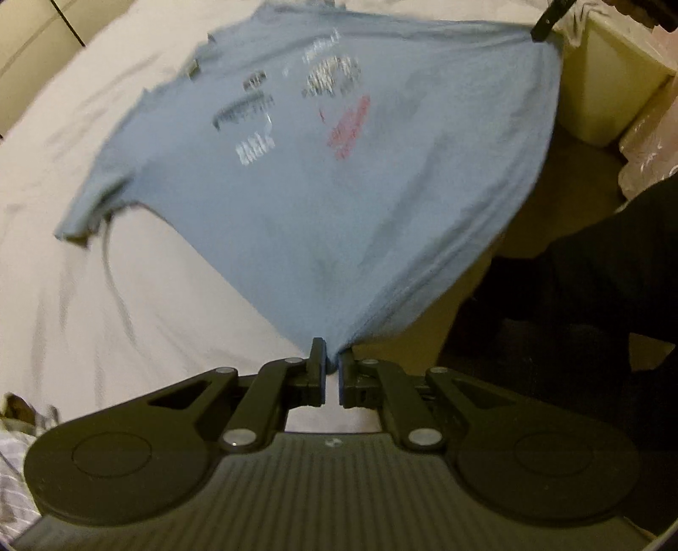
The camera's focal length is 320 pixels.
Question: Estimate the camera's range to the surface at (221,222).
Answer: around 26.4 centimetres

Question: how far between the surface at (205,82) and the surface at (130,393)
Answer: around 41.5 centimetres

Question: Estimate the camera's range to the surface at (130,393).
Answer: around 23.4 centimetres

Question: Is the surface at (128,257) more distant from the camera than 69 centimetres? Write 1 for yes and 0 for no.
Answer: 0

